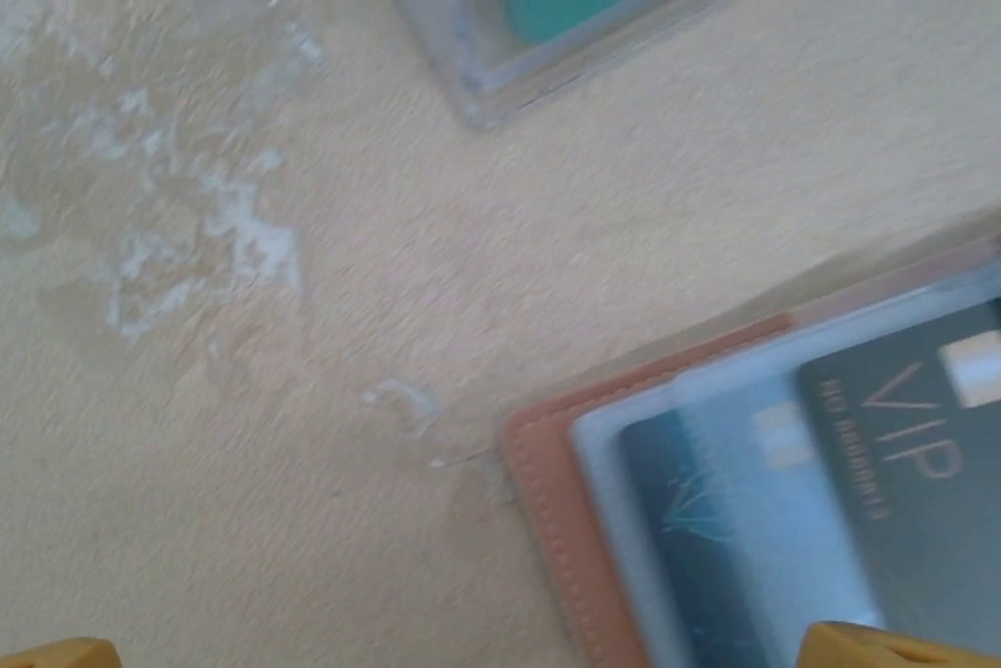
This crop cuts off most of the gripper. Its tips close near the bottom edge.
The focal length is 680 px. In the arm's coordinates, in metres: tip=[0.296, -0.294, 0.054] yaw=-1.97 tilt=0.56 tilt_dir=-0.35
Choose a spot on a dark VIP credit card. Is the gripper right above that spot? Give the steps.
Dark VIP credit card: at (906, 408)
Where the gripper would land: (456, 610)
Error right in the picture: about 0.080 m
Error up in the picture: about 0.038 m
Picture right, in the arm's axes = (cos(yaw), sin(yaw)) = (cos(-1.97), sin(-1.97)) = (-0.389, -0.921)
Picture up, in the arm's axes = (-sin(yaw), cos(yaw)) = (0.921, -0.389)
Move = error right * picture right + error up * picture up = 0.080 * (-0.389, -0.921) + 0.038 * (0.921, -0.389) = (0.004, -0.088) m
Goal = tip + move = (0.296, -0.294) + (0.004, -0.088) = (0.300, -0.382) m
Distance to move = sqrt(0.004^2 + (-0.088)^2) = 0.088 m
Lined up (within 0.02 m)? 0.088 >= 0.02, so no
